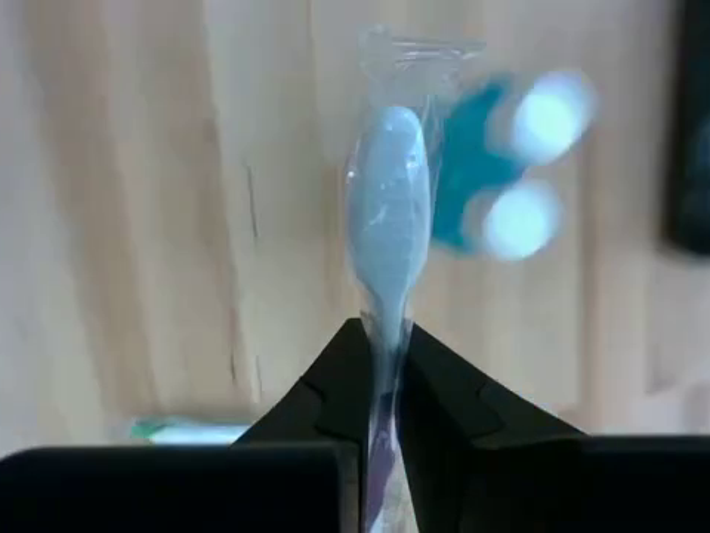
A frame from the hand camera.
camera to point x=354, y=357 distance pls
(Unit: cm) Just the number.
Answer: 8.4
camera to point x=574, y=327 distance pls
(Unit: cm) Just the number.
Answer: 26.2
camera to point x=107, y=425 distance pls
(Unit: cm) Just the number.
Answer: 22.8
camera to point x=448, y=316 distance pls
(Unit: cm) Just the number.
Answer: 24.8
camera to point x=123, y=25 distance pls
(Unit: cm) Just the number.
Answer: 20.0
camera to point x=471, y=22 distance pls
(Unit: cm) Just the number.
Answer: 22.4
